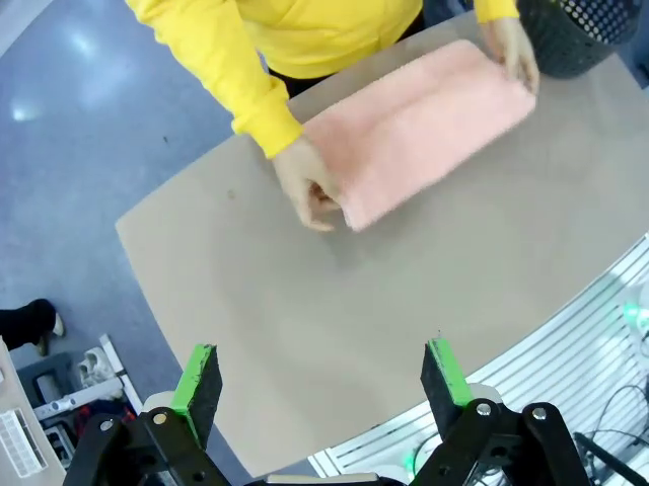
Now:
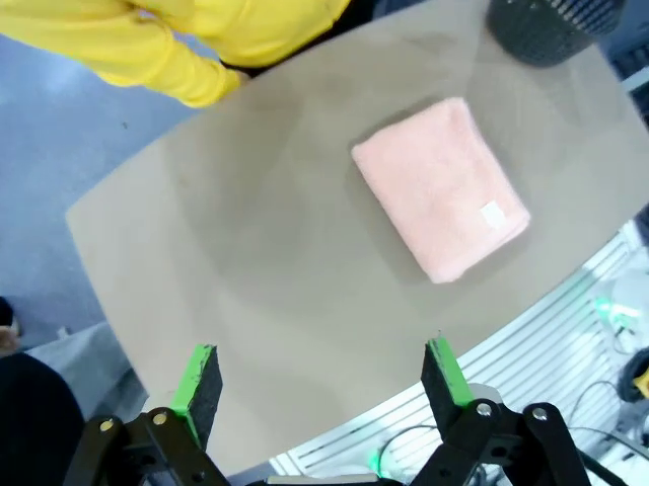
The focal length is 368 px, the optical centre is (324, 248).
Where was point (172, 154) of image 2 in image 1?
[219, 169]
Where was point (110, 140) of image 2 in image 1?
[152, 154]
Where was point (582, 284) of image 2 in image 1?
[610, 289]
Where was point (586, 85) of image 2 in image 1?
[608, 94]
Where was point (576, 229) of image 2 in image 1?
[601, 235]
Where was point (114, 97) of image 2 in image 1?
[154, 113]
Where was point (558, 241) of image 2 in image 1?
[584, 247]
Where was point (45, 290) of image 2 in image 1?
[87, 297]
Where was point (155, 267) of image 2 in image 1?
[204, 274]
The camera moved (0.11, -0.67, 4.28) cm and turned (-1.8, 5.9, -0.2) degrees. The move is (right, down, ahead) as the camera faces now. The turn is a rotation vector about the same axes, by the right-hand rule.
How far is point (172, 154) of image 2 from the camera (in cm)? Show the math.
Same point in image 1: (219, 169)
Lens distortion: too large to triangulate
Depth by eye ≈ 60.4 cm
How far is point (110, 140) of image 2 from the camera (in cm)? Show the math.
Same point in image 1: (152, 154)
Lens distortion: too large to triangulate
Depth by eye ≈ 150.2 cm
